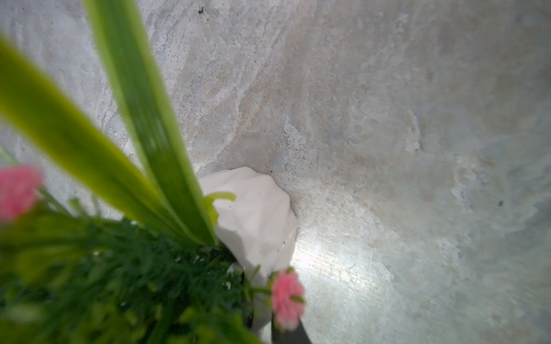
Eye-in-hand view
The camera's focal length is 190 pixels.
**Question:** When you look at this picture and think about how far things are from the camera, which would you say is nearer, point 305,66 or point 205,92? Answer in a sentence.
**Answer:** The closer one is point 305,66.

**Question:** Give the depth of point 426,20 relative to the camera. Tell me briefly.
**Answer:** Roughly 10.2 cm.

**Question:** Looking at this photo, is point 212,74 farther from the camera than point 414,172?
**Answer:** yes

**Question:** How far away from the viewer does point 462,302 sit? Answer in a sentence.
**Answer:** It's roughly 11.5 cm from the lens.

